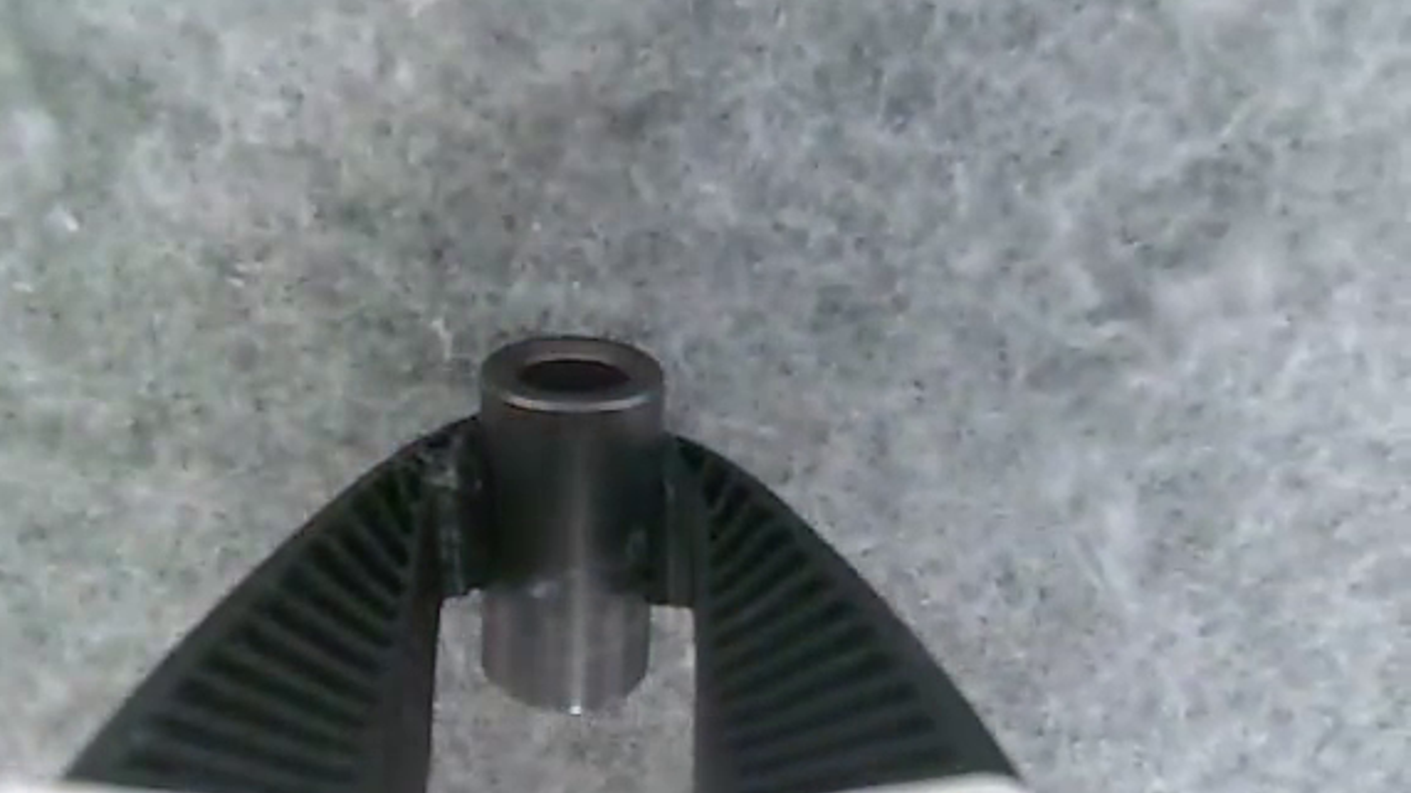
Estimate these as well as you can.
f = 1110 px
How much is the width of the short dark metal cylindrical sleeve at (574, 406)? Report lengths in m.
approx. 0.017m

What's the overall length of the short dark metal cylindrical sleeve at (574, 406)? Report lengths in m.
approx. 0.039m

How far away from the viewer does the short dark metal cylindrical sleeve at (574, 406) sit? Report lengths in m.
approx. 0.108m

